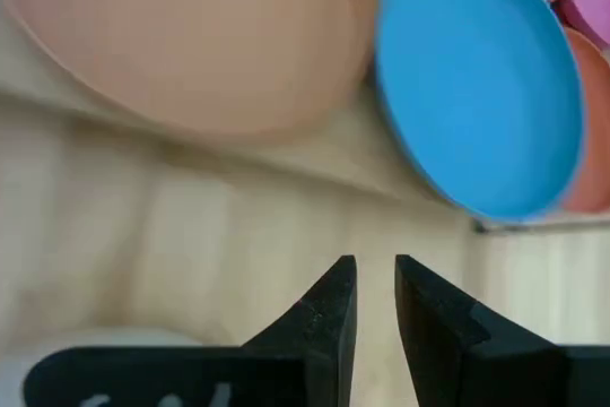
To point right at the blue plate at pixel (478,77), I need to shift 91 mm to the right and 49 mm up.
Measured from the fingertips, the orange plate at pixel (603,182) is 408 mm away.
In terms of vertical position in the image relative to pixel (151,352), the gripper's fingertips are further up.
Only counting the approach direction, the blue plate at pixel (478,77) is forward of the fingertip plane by 199 mm.
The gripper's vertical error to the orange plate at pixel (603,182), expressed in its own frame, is 63 mm down.
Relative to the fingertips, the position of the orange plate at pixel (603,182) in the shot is higher.
